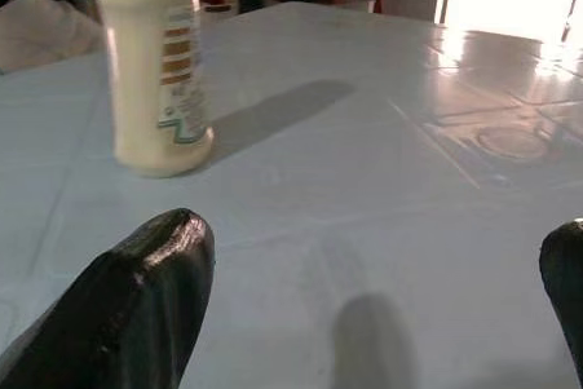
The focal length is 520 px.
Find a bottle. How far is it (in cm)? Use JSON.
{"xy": [155, 54], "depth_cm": 23.3}
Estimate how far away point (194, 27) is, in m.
0.241
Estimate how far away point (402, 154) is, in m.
0.321
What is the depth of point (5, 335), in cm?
17.2
